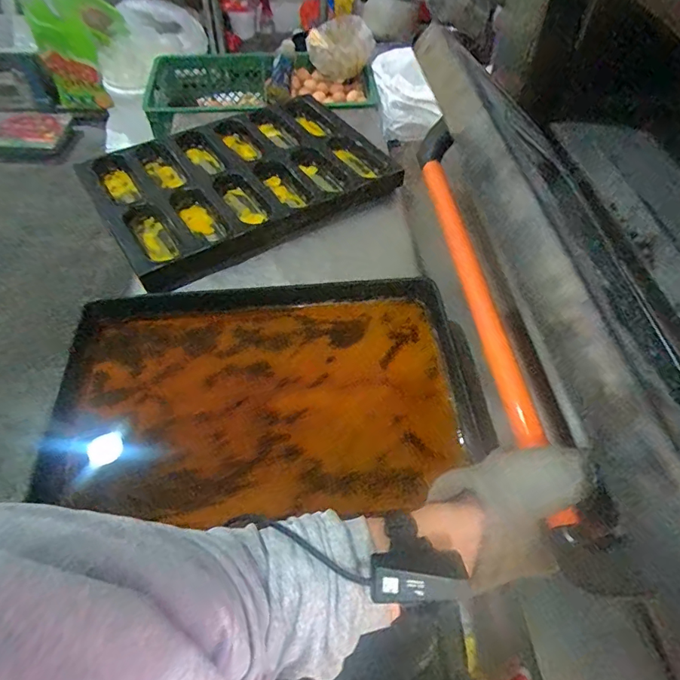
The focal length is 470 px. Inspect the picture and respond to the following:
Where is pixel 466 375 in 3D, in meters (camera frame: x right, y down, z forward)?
(0.205, 0.057, 0.771)

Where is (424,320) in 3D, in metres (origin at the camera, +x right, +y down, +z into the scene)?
(0.148, -0.034, 0.830)

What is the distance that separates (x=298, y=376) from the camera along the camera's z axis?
77.2 cm

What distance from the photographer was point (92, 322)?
795mm

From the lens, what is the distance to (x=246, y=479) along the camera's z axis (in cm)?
66.6

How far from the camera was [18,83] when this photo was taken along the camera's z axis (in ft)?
6.836

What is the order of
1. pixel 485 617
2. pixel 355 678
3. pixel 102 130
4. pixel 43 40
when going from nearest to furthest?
pixel 485 617 < pixel 355 678 < pixel 43 40 < pixel 102 130

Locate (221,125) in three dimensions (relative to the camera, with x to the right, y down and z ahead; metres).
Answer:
(-0.283, -0.512, 1.132)

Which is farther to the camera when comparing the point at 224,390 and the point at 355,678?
the point at 355,678

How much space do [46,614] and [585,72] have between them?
3.278ft

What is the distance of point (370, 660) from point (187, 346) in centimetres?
85.2

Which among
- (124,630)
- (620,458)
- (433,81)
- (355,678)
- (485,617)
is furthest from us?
(355,678)

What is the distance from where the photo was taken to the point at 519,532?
15.42 inches

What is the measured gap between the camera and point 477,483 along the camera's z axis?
405 mm

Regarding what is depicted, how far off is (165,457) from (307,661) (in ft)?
1.298

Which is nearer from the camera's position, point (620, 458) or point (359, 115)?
point (620, 458)

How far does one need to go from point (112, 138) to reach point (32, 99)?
0.342 meters

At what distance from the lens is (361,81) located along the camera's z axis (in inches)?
59.51

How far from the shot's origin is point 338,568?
0.365m

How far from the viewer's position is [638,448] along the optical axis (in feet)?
1.082

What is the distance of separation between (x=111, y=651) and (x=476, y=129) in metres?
0.597

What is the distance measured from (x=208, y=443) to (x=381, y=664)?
0.768 metres
